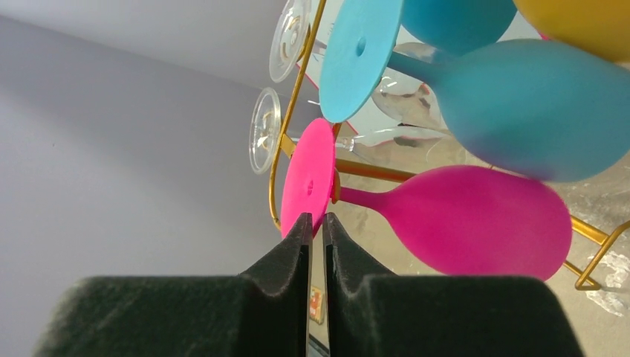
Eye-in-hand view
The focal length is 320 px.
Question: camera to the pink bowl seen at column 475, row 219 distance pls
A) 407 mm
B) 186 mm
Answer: B) 186 mm

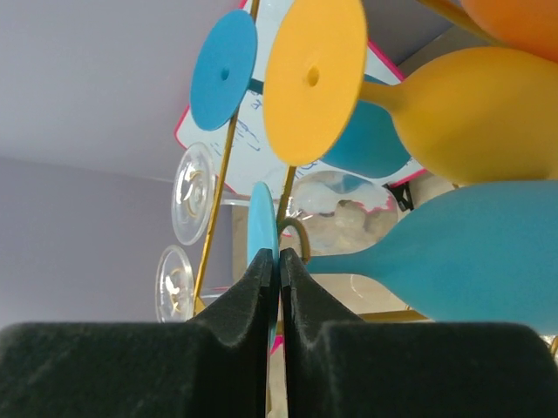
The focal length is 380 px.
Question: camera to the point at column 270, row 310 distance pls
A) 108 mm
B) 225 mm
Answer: A) 108 mm

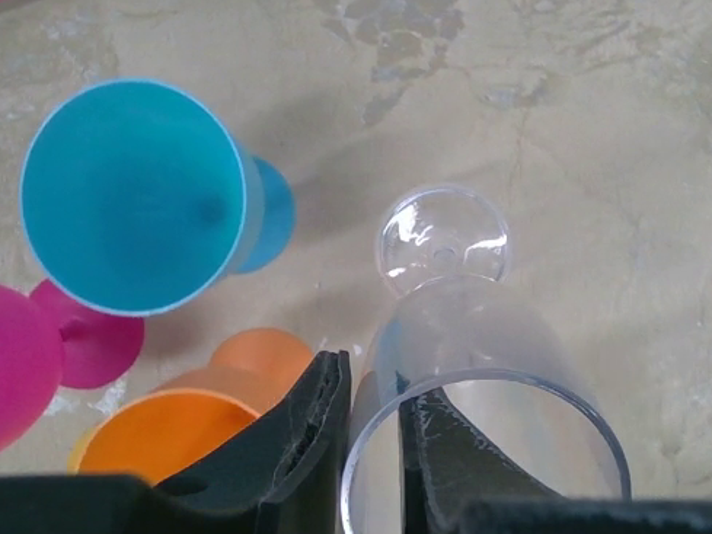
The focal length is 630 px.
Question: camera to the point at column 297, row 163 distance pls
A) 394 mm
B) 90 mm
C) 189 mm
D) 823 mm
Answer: A) 394 mm

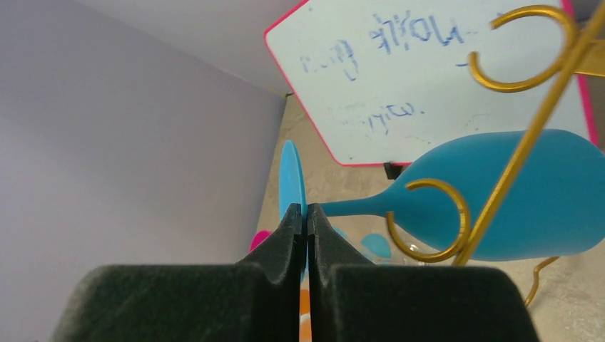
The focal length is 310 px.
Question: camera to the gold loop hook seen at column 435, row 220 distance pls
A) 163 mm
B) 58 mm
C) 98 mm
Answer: A) 163 mm

